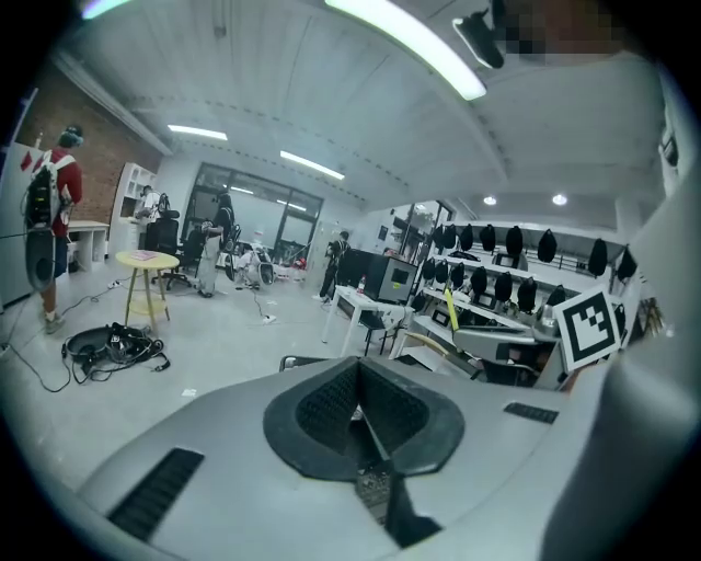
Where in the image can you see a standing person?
(54, 208)

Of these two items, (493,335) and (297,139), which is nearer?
(493,335)

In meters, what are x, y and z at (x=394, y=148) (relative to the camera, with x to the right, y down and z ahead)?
(0.603, -1.933, 2.029)

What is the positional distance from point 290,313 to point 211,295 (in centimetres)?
127.5

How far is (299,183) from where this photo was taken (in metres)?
3.834

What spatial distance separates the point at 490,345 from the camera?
0.149 metres

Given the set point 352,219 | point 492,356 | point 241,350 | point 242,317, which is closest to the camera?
point 492,356

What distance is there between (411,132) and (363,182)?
1907 mm

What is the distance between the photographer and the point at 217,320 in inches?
62.56

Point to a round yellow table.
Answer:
[146,261]

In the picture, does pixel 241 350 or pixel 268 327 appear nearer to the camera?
pixel 241 350

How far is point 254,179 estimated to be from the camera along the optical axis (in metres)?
3.489

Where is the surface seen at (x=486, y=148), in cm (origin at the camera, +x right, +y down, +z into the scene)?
(146.9, -145.1, 123.7)

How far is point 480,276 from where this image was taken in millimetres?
1270

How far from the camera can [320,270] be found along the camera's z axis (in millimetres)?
4074

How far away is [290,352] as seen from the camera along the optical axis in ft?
5.182

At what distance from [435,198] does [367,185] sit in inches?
60.69

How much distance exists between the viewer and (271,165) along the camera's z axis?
134.89 inches

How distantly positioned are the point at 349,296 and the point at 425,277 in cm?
91.5
